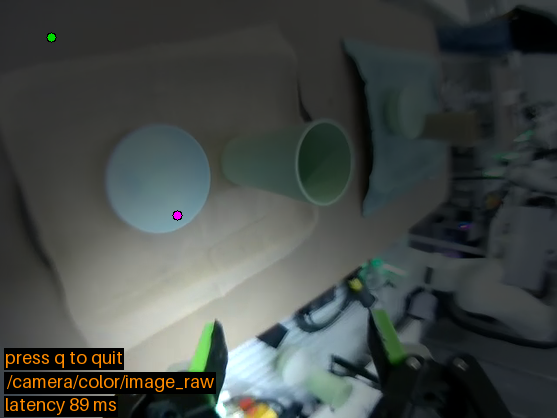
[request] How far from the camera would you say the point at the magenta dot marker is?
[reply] 33.4 cm
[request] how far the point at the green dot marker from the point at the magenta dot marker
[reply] 24.6 cm
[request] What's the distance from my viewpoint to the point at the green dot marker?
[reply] 23.3 cm
